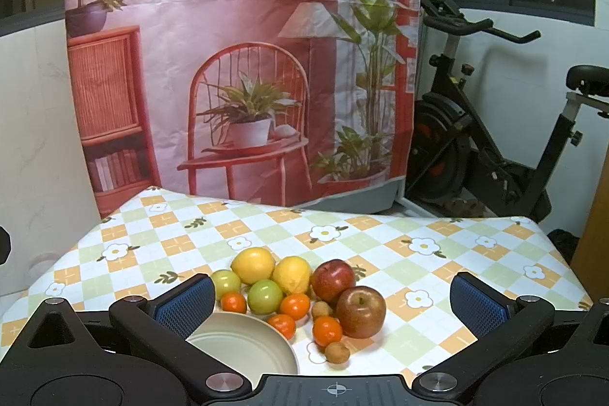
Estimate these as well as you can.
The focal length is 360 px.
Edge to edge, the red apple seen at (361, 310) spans 6.0 cm.
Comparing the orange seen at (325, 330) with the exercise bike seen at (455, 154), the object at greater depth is the exercise bike.
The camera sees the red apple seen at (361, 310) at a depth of 41.1 cm.
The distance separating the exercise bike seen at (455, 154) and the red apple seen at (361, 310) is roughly 118.6 cm.
